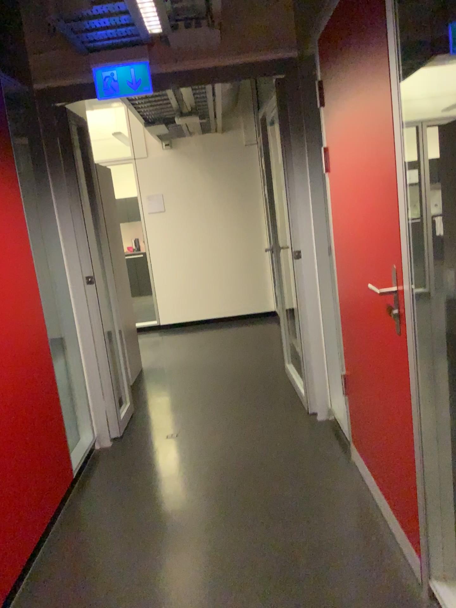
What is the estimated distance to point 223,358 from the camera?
190 inches

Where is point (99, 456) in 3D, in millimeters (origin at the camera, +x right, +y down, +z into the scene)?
(-774, 966, 3078)

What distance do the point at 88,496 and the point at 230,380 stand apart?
178 centimetres

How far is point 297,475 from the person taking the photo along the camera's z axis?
2602 millimetres

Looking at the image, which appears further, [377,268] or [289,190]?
[289,190]

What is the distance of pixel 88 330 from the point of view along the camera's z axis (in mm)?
3160

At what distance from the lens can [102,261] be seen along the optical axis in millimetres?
3656

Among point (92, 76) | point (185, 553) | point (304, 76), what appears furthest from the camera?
point (92, 76)

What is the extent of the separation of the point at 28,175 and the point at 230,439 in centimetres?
190

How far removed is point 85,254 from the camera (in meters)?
3.21

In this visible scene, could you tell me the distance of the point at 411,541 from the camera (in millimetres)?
1773

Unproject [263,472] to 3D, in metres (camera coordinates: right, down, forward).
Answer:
(0.19, 0.92, 2.66)

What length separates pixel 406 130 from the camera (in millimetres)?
1448

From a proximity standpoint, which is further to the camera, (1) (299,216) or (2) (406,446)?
(1) (299,216)

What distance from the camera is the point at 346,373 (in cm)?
238

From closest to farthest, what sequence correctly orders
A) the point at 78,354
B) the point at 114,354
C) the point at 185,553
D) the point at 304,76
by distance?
the point at 185,553 < the point at 304,76 < the point at 78,354 < the point at 114,354

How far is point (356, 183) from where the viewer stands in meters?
1.96

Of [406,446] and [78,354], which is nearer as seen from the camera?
[406,446]

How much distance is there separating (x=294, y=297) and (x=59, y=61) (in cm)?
197

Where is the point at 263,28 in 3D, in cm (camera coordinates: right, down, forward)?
(20, -150, 282)

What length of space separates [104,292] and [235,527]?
192 centimetres

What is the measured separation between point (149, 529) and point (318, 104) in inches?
84.7

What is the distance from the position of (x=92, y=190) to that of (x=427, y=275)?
255cm
